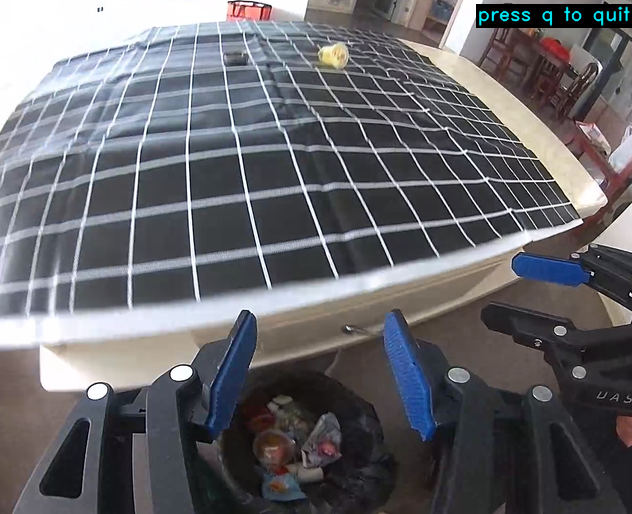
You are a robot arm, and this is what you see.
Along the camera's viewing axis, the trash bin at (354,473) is 0.357 m out.
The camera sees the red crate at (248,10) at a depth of 1.496 m.
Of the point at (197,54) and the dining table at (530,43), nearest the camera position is the point at (197,54).
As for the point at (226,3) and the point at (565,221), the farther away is the point at (226,3).
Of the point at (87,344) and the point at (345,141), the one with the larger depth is the point at (345,141).
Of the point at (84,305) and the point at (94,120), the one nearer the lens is the point at (84,305).
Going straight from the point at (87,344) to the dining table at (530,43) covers 4.237 m.
